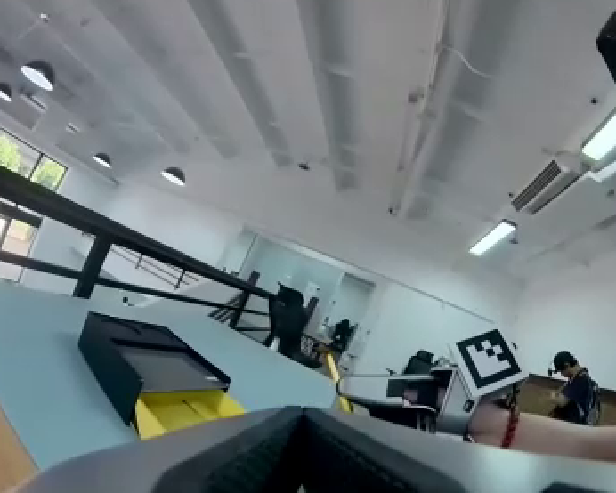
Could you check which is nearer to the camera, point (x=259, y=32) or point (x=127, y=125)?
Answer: point (x=259, y=32)
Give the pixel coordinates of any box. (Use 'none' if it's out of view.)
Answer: (x=145, y=358)
